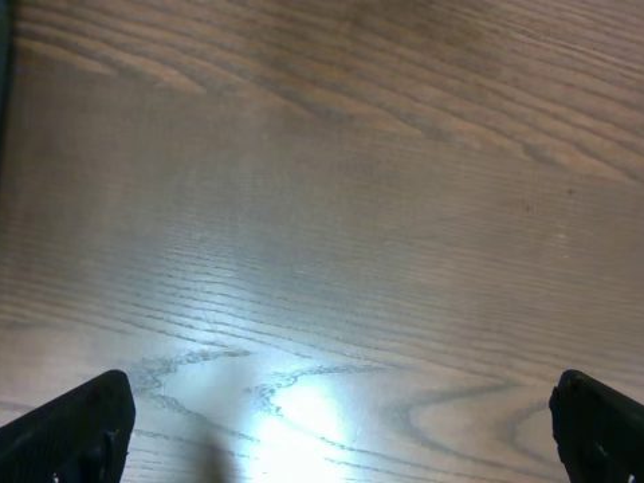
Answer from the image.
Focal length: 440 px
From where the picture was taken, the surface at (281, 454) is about 35 cm away.
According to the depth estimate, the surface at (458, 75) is 32 cm from the camera.
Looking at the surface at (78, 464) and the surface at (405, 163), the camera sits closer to the surface at (78, 464).
